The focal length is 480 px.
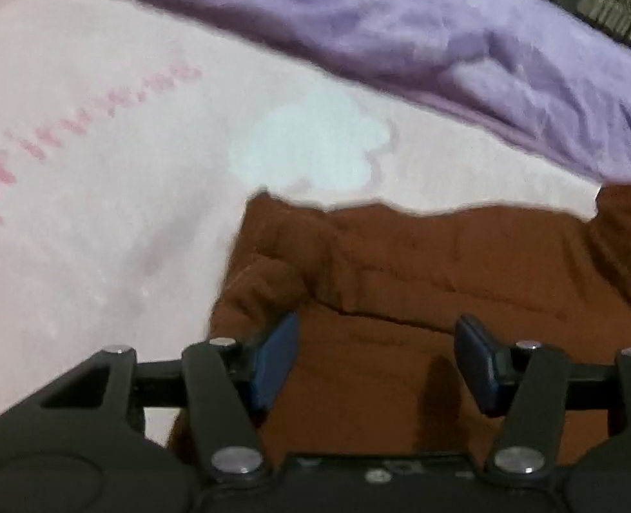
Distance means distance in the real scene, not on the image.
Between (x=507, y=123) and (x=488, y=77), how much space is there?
0.170 feet

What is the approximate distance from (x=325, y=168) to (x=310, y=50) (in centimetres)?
16.2

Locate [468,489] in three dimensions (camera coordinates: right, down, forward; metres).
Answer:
(0.019, 0.032, 0.055)

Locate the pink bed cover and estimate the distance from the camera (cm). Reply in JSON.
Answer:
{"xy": [46, 145], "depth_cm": 22.6}

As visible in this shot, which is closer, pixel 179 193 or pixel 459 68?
pixel 179 193

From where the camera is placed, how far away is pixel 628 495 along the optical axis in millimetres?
46

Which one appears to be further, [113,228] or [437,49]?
[437,49]

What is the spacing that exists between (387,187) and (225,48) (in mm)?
190

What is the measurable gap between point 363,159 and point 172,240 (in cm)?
15.4

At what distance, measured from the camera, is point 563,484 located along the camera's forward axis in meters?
0.053

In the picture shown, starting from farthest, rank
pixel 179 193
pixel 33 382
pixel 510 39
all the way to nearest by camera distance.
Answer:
pixel 510 39 → pixel 179 193 → pixel 33 382

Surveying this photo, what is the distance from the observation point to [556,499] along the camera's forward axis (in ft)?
0.166

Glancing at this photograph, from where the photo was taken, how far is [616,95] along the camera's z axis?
45.9 centimetres

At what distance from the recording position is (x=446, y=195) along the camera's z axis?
12.74 inches

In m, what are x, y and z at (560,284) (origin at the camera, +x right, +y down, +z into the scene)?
(0.137, 0.019, 0.243)

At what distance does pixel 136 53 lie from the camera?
320 mm

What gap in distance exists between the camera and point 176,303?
195mm

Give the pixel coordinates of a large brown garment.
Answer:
(466,274)

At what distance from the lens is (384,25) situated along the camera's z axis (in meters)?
0.411
